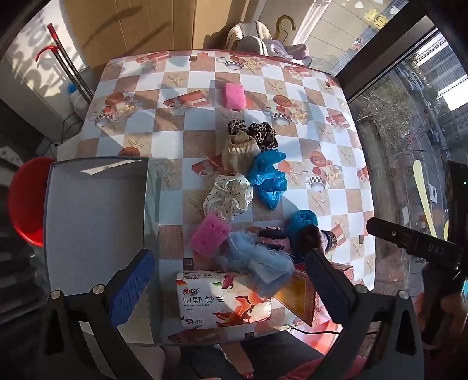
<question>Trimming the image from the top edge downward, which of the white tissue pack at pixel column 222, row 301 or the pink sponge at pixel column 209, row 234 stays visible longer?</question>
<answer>the white tissue pack</answer>
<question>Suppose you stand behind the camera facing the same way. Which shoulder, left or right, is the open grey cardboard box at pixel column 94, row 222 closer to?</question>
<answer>left</answer>
